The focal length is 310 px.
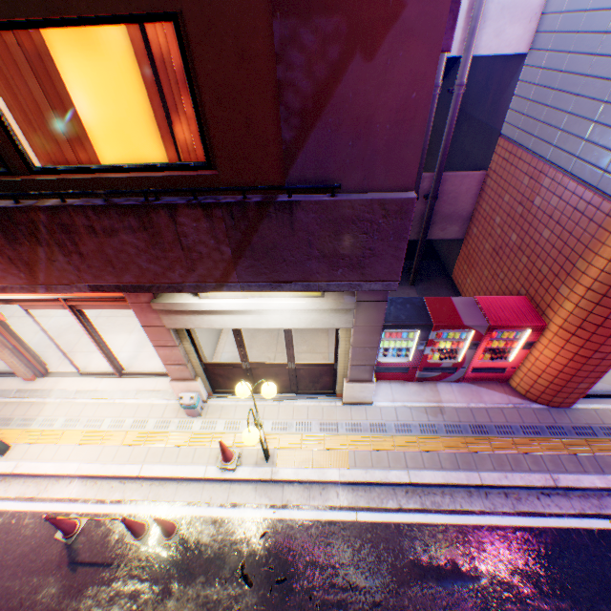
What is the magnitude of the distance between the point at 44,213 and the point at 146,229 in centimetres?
107

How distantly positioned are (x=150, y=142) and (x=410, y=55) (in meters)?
3.89

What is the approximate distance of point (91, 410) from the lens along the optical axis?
746cm

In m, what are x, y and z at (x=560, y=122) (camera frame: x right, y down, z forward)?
(4.86, -3.48, 5.81)

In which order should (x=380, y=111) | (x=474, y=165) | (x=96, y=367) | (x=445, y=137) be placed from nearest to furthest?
(x=380, y=111)
(x=445, y=137)
(x=96, y=367)
(x=474, y=165)

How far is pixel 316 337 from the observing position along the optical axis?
8953mm

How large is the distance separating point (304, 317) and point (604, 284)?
16.7 ft

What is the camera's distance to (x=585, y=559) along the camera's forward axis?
5.21 meters

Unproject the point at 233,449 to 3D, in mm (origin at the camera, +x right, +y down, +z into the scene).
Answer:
(-1530, 3050, 6484)

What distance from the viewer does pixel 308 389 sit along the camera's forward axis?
7367mm

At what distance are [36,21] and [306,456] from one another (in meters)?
7.64

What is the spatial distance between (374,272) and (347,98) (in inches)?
70.7

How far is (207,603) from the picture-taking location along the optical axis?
499 cm

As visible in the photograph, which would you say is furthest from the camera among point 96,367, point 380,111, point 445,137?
point 96,367

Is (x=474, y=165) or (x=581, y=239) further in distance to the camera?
(x=474, y=165)

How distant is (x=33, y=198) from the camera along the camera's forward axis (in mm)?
4598

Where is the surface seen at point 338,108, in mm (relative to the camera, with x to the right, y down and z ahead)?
(288, -1724, 2672)

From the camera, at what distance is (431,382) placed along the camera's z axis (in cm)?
768

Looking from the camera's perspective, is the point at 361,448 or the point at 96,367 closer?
the point at 361,448

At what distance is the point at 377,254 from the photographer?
138 inches

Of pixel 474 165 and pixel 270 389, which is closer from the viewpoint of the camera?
pixel 270 389

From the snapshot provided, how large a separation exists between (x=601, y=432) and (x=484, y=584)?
421cm

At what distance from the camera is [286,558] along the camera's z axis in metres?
5.38
